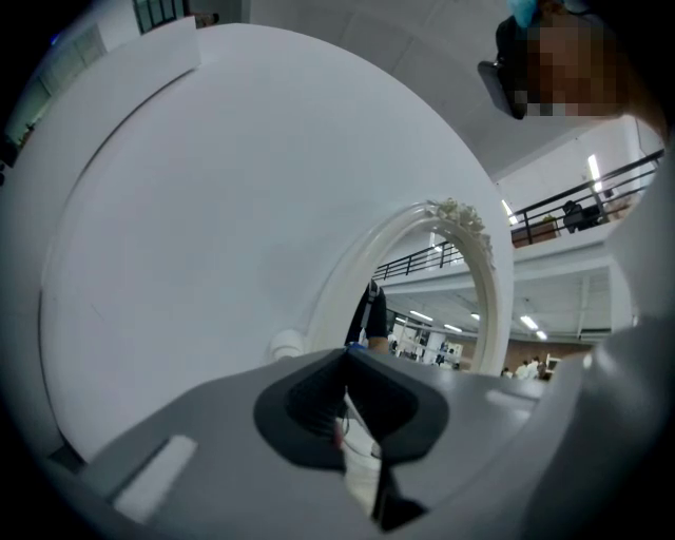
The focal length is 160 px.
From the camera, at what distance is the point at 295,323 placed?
0.762 feet

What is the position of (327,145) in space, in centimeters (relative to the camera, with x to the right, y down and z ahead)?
(-3.3, -27.6, 29.6)

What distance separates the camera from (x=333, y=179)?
11.16 inches

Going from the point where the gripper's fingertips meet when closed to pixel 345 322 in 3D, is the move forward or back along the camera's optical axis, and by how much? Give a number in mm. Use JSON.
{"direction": "forward", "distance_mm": 109}

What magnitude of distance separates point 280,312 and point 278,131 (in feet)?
1.238

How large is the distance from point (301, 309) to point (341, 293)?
69mm

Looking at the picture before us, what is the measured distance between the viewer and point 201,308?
19.2 centimetres

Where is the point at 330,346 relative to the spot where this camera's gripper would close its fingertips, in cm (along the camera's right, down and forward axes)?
(-2.5, 5.2, 9.7)

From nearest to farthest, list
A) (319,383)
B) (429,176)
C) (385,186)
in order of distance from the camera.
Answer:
(319,383)
(385,186)
(429,176)

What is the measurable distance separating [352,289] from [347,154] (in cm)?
29.4

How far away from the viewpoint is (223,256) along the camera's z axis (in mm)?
212

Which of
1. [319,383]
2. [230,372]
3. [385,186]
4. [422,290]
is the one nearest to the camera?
[319,383]

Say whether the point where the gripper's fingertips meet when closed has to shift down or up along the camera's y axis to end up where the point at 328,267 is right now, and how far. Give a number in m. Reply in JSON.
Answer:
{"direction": "up", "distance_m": 0.058}

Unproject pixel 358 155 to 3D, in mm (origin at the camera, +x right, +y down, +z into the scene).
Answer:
(35, -259, 313)

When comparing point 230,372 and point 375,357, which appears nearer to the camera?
point 375,357

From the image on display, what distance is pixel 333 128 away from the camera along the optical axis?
0.313 m

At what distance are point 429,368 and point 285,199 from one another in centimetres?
28.8

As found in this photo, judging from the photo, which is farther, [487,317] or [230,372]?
[487,317]

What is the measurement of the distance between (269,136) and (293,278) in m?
0.312

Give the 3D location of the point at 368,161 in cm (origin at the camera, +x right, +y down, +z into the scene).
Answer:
(5.9, -24.7, 31.9)

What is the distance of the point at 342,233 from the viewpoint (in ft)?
0.897

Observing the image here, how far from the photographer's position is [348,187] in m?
0.290

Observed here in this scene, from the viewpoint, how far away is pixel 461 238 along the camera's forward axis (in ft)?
1.197

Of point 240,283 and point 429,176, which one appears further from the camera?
point 429,176

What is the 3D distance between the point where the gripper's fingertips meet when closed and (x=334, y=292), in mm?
115

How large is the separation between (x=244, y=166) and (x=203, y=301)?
248 millimetres

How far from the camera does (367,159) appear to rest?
0.319 meters
